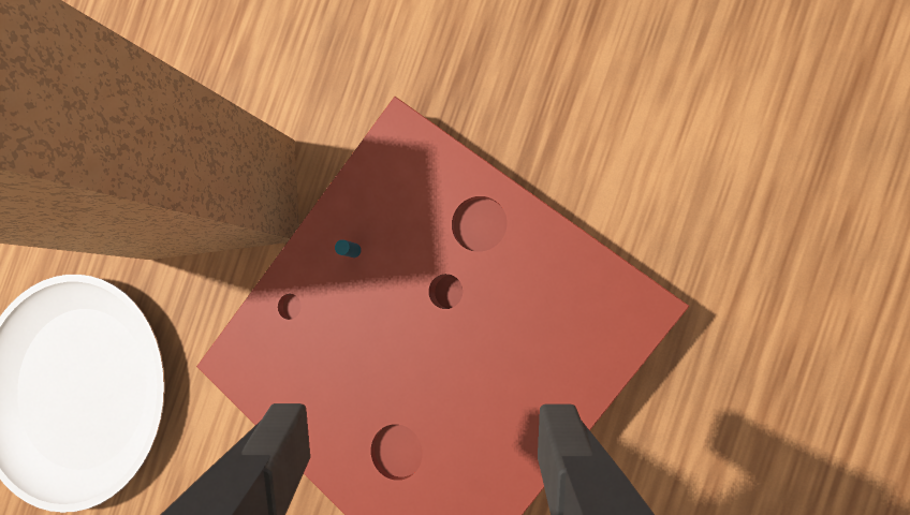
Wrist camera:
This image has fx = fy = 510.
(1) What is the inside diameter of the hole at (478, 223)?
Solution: approx. 2.6 cm
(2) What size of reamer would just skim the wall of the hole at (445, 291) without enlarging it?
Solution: approx. 1.7 cm
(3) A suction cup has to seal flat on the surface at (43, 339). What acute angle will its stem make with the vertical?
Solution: approx. 0 degrees
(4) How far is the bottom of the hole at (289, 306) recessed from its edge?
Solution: approx. 0.5 cm
